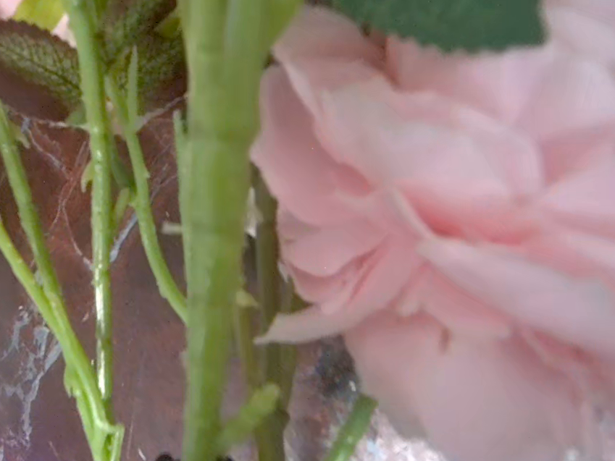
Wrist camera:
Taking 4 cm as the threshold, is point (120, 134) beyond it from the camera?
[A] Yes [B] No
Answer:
A
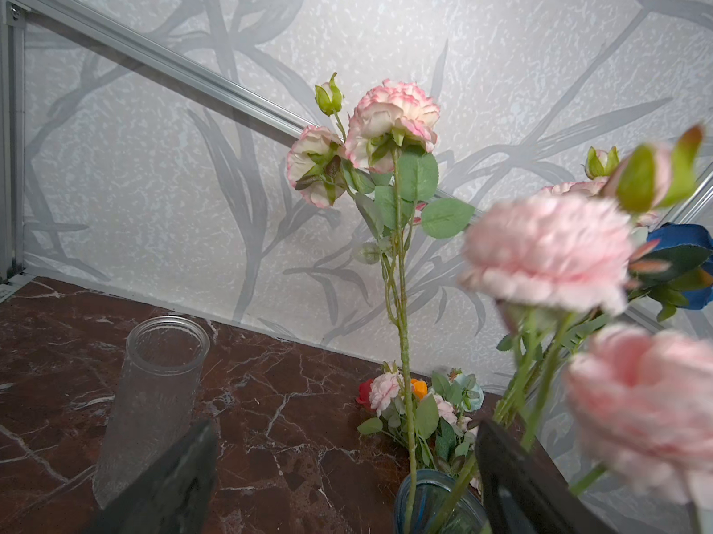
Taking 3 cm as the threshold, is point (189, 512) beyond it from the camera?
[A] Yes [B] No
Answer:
A
